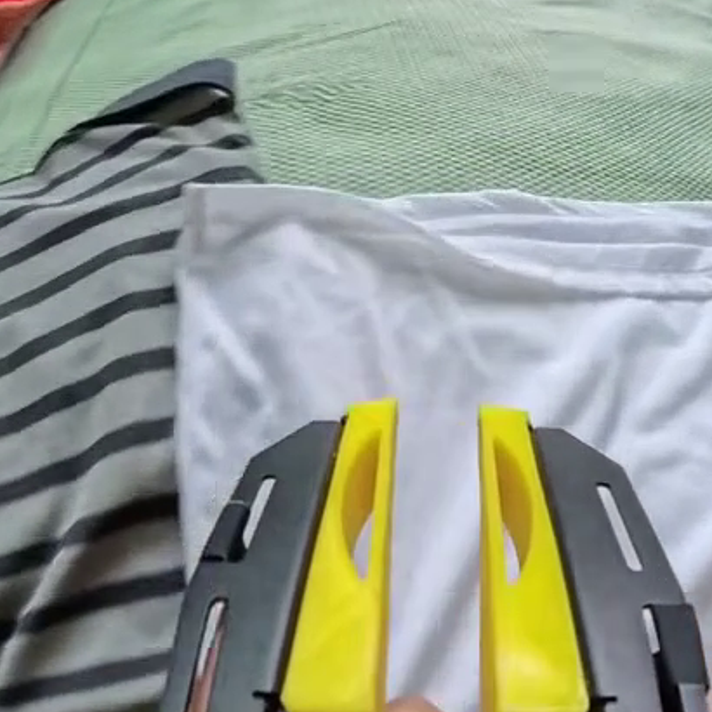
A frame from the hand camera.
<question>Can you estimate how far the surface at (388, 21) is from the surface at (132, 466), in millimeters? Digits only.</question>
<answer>485</answer>
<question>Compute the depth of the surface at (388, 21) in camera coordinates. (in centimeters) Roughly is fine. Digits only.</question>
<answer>46</answer>
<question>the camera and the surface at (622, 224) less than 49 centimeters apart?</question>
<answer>Yes</answer>
